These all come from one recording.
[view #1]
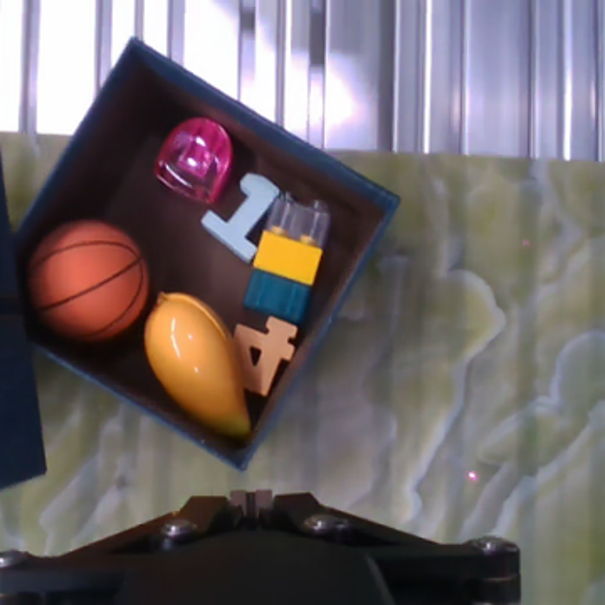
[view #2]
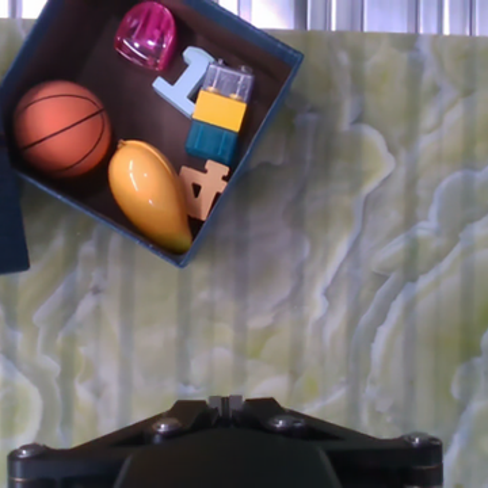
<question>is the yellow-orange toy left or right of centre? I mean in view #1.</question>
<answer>Left</answer>
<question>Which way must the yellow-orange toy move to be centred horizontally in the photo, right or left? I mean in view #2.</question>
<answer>Right</answer>
